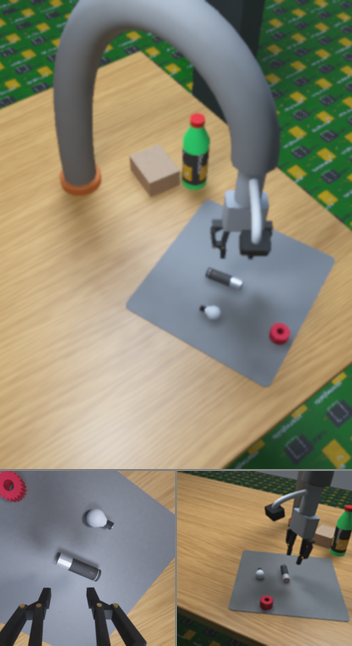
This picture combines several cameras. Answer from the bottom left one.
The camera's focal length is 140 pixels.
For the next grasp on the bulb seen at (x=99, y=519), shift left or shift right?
right
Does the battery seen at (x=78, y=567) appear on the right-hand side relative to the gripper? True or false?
true
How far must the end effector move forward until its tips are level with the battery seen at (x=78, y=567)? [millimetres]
52 mm
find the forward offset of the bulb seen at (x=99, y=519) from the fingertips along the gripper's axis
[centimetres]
5.6 cm
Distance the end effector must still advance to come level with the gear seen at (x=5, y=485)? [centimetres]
6.9 cm
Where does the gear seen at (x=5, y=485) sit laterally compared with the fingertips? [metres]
left: 0.082 m
